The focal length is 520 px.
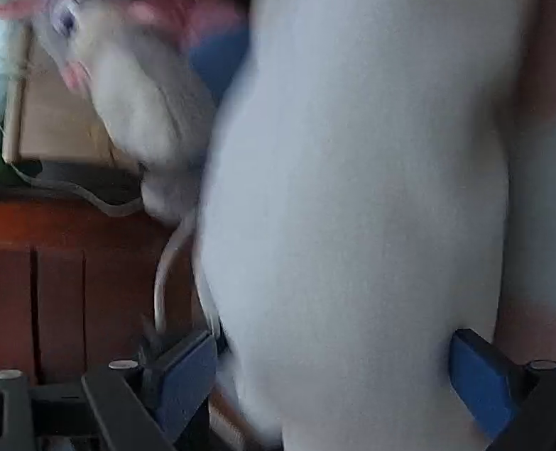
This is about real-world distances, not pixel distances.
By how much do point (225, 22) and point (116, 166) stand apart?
30.7cm

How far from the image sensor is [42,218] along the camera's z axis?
0.646m

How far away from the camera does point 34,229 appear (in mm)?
593

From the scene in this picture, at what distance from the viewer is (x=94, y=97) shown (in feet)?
1.561

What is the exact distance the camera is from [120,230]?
643 mm

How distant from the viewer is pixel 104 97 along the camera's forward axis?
1.517ft

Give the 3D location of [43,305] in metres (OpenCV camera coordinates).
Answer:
(-0.260, 0.087, 0.536)

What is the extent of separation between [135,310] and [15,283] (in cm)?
14.2

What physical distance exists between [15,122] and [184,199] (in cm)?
32.0

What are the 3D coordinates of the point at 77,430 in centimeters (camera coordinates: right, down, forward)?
(-3.7, 3.7, 8.6)

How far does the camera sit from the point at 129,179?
0.753 meters

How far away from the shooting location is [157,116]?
1.446 ft

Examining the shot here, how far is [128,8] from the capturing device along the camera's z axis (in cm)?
51.2

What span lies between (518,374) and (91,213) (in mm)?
702

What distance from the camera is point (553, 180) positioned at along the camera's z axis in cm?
19.1

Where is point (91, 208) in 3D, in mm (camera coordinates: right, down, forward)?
(-274, -25, 742)
